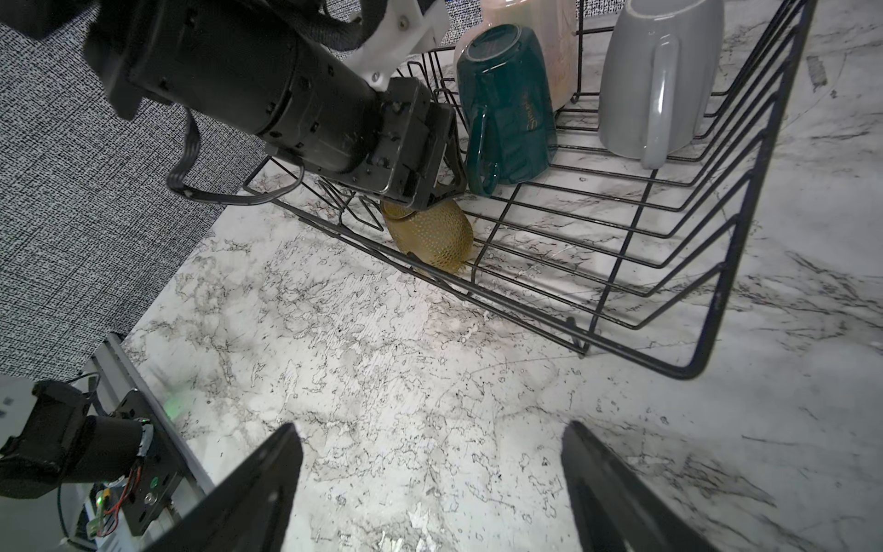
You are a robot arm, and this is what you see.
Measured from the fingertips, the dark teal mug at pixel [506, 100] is 251 millimetres away.
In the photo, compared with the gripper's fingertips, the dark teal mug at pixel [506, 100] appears higher.
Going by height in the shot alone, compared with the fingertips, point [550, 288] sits higher.
